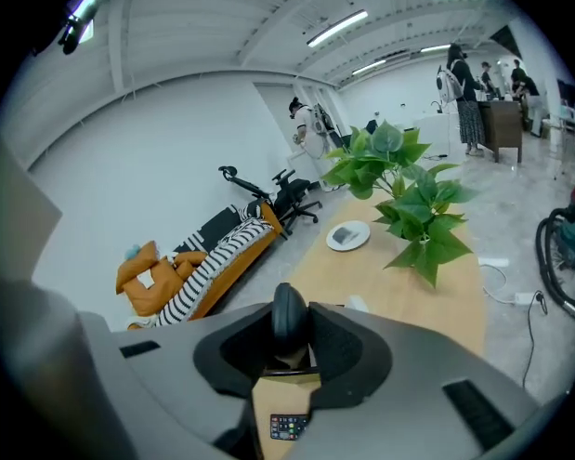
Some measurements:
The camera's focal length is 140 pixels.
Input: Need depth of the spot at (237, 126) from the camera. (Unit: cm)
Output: Estimated at 177.4 cm.
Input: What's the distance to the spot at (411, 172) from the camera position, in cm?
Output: I'd estimate 19.1 cm.
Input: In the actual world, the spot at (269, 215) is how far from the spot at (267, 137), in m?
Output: Around 1.620 m, point to point.
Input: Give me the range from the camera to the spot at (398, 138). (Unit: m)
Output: 0.195 m, roughly.
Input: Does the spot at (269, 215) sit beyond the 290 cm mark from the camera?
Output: No
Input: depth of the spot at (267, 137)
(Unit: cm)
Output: 213.8 cm or so.
